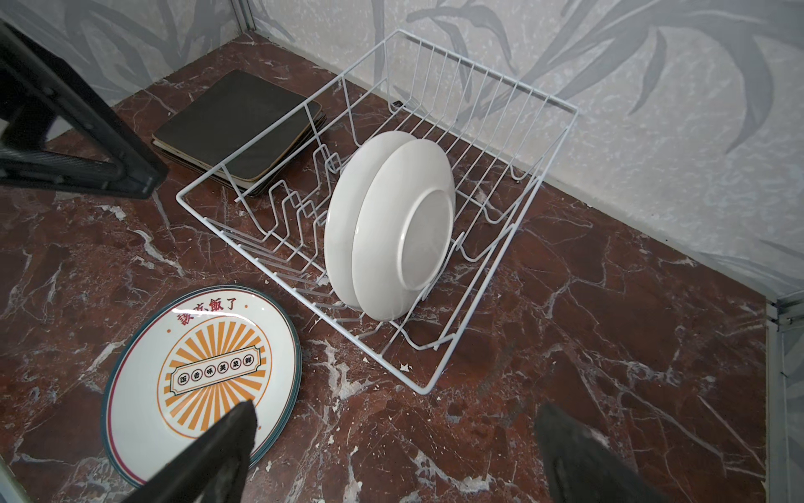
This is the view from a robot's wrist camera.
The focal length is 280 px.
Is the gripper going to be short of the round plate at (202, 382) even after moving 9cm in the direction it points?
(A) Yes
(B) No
(A) Yes

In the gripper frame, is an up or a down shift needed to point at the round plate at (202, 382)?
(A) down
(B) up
(A) down

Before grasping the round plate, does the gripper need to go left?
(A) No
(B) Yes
(B) Yes

